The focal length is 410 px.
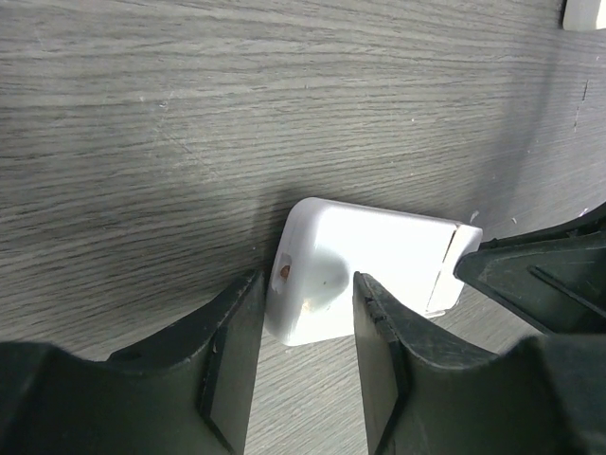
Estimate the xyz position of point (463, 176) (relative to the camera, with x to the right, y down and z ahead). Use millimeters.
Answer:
(90, -29, 227)

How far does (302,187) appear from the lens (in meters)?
0.15

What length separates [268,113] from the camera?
0.13 meters

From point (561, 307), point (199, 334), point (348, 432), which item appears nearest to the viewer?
point (199, 334)

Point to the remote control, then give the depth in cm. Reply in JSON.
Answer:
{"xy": [375, 251], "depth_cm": 16.9}

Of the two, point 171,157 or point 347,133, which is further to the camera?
point 347,133

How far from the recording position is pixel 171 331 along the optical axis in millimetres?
90

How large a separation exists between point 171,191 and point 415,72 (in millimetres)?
116

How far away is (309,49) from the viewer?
13.6cm

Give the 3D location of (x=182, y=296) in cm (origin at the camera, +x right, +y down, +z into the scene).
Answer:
(-4.0, 2.3, 13.5)

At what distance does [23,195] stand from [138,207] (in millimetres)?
27

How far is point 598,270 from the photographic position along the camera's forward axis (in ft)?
0.65

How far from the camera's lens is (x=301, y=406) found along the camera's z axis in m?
0.20

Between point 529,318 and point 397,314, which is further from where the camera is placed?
point 529,318

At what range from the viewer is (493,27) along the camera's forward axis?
7.86 inches

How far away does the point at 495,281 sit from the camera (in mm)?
215

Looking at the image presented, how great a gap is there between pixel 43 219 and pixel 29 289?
1.9 cm

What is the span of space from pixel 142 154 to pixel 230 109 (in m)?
0.03
